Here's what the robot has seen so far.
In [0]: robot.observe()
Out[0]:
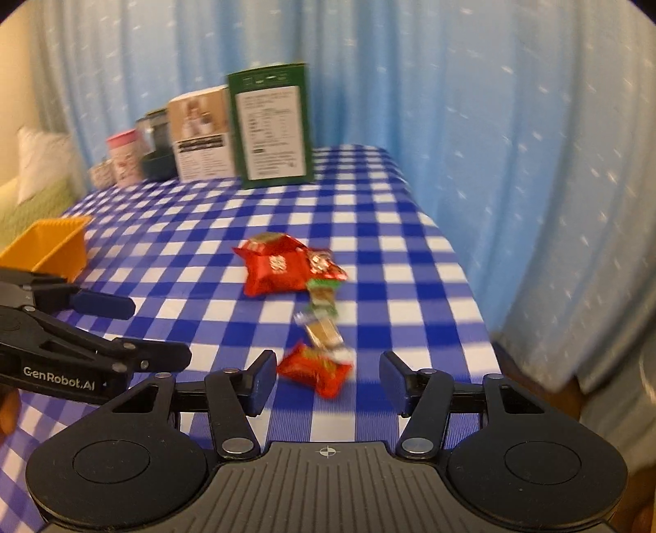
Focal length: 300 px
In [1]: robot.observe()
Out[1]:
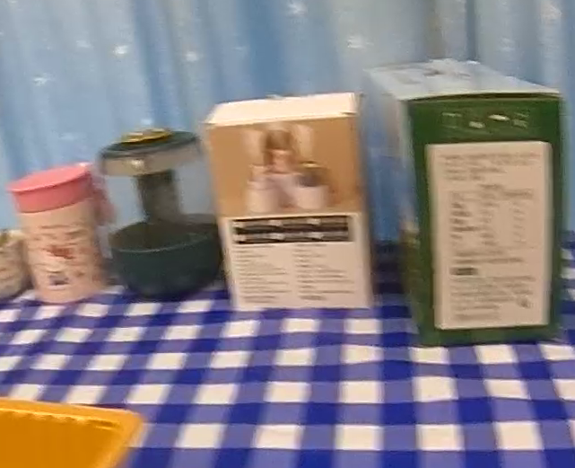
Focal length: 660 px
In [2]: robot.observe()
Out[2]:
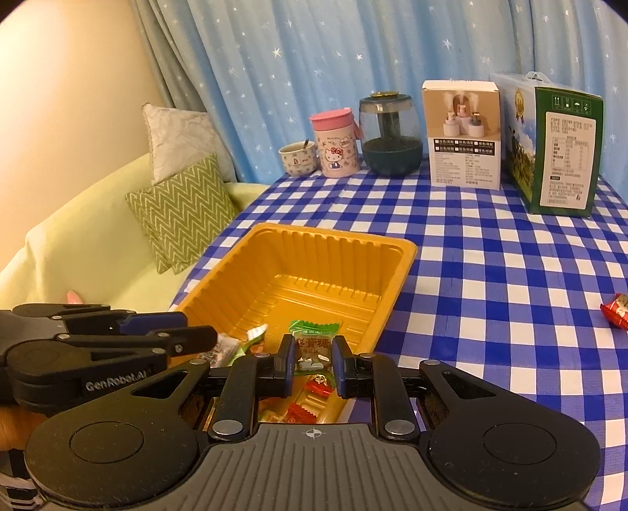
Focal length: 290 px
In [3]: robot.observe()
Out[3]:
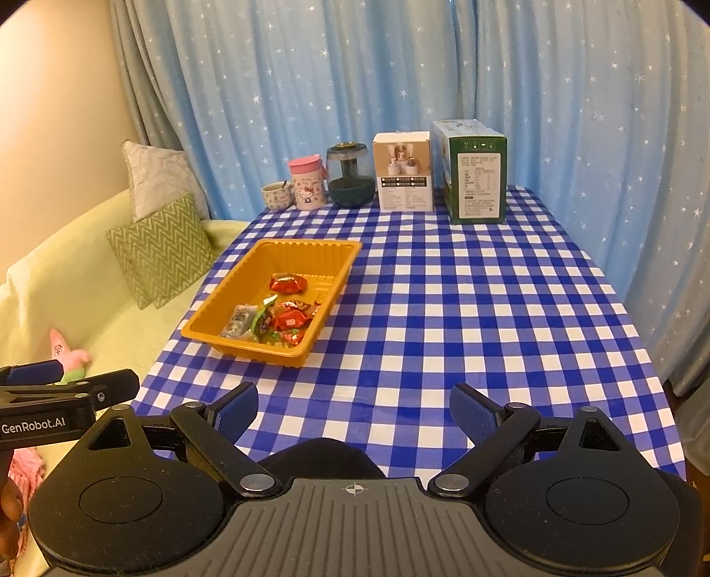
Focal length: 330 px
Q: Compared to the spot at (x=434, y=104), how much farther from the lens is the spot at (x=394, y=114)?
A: 17.9 centimetres
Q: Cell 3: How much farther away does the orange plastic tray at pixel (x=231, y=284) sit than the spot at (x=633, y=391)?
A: 23.0 centimetres
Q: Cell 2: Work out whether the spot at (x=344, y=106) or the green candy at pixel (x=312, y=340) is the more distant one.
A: The spot at (x=344, y=106)
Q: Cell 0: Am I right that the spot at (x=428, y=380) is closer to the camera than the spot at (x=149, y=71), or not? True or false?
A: True
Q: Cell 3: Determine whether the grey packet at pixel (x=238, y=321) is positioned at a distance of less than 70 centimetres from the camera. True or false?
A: True
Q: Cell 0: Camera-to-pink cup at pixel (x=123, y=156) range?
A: 58.4 centimetres
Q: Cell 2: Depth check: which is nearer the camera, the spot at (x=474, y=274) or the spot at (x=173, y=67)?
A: The spot at (x=474, y=274)
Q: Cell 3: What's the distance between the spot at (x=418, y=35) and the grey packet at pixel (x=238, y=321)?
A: 83.8 centimetres
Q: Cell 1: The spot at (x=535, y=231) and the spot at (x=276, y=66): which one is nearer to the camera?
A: The spot at (x=535, y=231)
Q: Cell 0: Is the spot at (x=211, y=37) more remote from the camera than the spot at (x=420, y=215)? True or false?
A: True
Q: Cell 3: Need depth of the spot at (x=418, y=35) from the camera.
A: 65.0 centimetres
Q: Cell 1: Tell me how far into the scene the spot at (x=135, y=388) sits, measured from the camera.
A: 52.7 centimetres
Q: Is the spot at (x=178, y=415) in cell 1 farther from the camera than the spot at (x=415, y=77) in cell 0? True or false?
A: False
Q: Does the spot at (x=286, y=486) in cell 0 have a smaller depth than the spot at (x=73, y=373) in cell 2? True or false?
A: True
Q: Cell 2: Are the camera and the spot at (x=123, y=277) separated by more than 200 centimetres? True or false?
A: False
